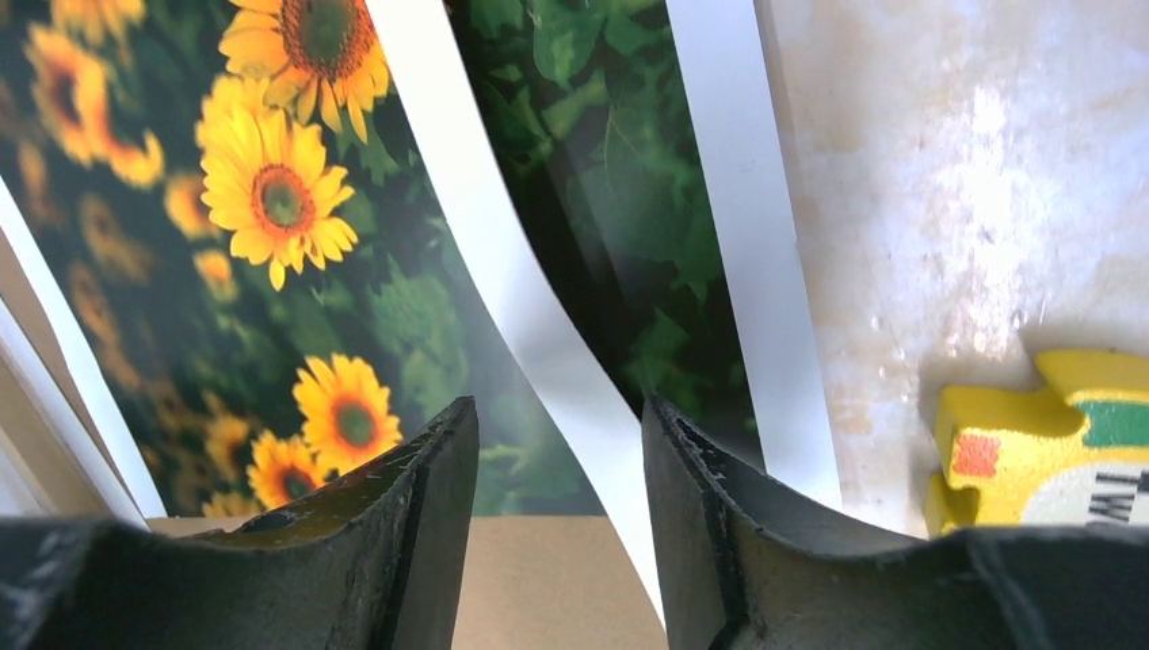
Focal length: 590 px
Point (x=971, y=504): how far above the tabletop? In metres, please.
Point (x=971, y=504) is 0.017 m above the tabletop.
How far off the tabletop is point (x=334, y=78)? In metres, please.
Relative to the tabletop, the height of point (x=334, y=78) is 0.000 m.
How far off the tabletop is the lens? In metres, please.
The lens's height over the tabletop is 0.128 m.
